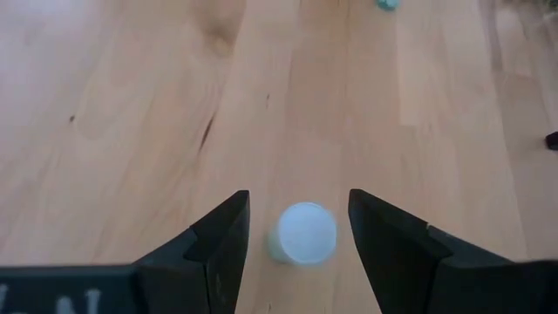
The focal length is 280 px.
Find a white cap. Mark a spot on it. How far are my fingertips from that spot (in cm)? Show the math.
Where the fingertips would meet: at (305, 202), depth ~ 10.9 cm
White cap: at (302, 236), depth ~ 11.9 cm
Ahead = object depth - fingertip depth = 11.9 - 10.9 = 1.0 cm
Right of the fingertips ~ 0.0 cm
Down from the fingertips ~ 1.6 cm
Total distance = sqrt(ahead**2 + right**2 + down**2) = sqrt(1.0**2 + 0.0**2 + 1.6**2) = 1.9 cm
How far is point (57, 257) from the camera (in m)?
0.158
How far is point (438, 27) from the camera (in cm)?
27.5
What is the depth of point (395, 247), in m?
0.078
